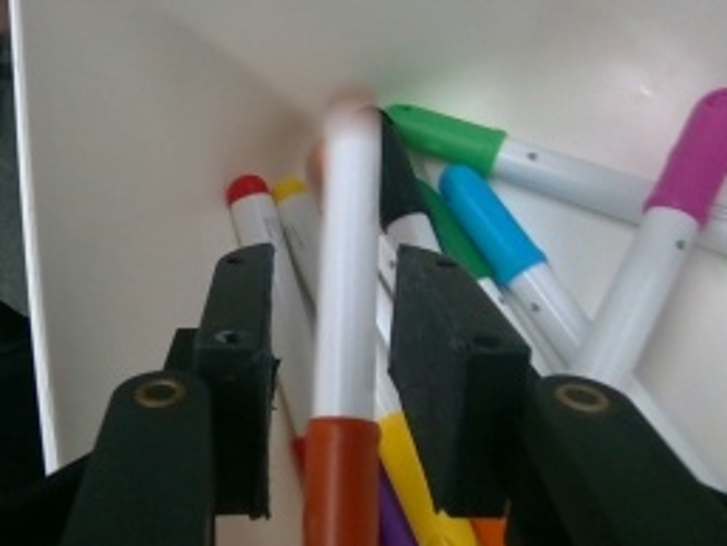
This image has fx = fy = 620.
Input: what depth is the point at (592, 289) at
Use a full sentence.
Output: The distance from the camera to the point at (592, 289) is 22.0 centimeters.
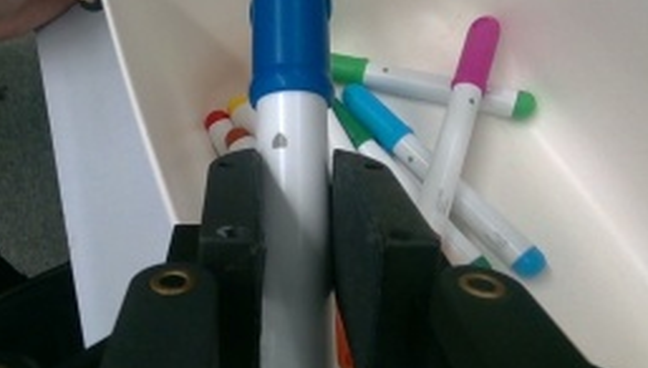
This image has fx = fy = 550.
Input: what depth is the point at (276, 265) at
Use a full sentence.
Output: The distance from the camera to the point at (276, 265) is 9.1 centimeters.
